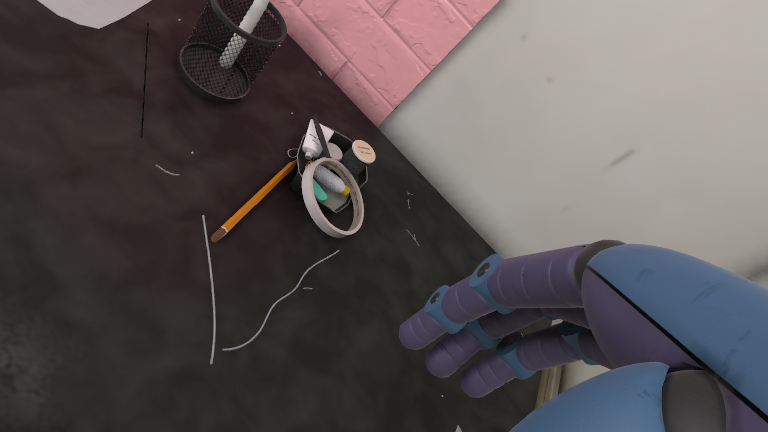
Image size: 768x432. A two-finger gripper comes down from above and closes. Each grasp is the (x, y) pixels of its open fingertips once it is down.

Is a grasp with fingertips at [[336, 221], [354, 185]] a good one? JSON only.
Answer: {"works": false, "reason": "too_narrow"}

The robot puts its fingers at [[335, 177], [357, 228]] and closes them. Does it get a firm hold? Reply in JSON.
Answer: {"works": false, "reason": "too_narrow"}

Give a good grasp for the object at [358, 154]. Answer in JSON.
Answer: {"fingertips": [[304, 127], [317, 187]]}

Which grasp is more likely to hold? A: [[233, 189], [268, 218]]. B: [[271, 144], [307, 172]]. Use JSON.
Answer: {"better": "A", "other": "off_balance"}

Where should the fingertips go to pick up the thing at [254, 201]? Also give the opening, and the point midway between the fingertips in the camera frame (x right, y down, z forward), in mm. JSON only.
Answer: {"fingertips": [[246, 187], [268, 207]], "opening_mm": 30, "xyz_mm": [-130, -19, 522]}

